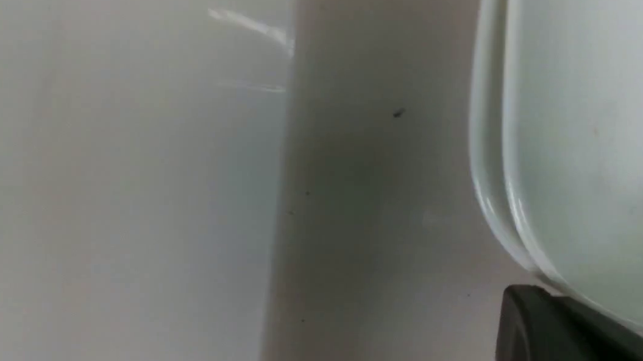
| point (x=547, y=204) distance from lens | 0.143 m |
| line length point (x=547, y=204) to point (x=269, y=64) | 0.085 m |
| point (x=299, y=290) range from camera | 0.163 m |
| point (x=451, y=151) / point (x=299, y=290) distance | 0.060 m |
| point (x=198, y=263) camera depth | 0.162 m |
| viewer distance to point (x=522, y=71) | 0.142 m |
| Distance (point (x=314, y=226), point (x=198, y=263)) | 0.036 m |
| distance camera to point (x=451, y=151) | 0.149 m |
